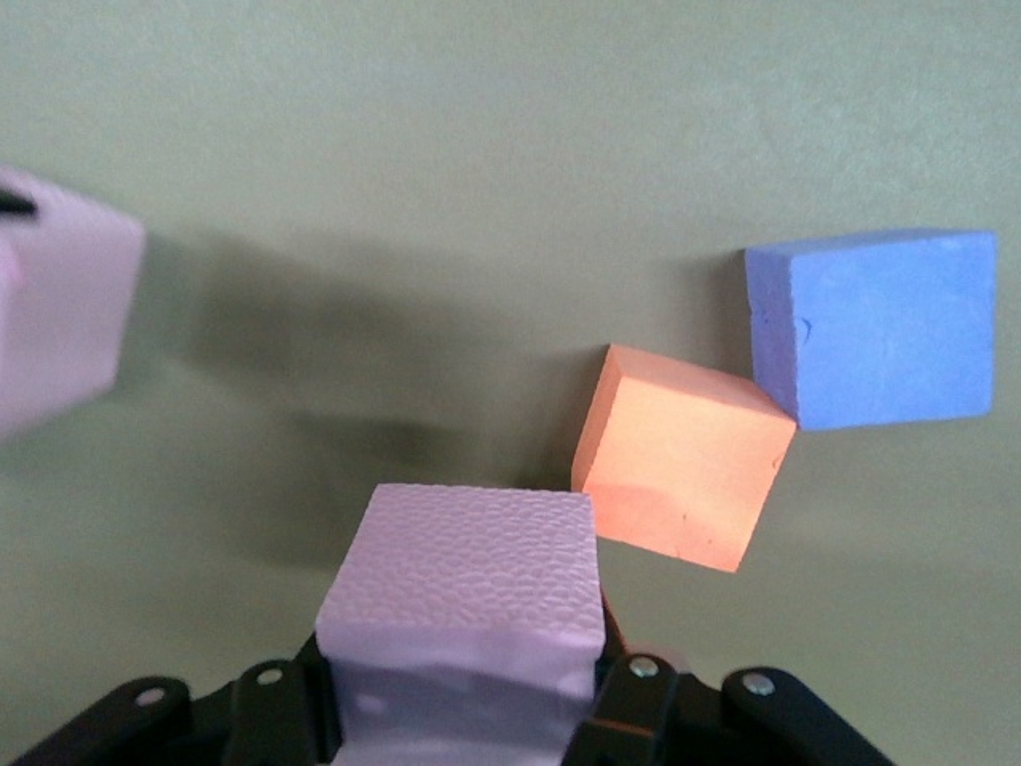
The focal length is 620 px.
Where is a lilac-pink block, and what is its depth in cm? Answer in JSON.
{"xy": [463, 634], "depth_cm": 11.5}
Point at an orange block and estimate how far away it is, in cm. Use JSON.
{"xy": [681, 447], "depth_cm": 20.6}
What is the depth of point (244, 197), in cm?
25.9
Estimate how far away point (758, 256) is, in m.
0.225
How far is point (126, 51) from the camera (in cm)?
24.9
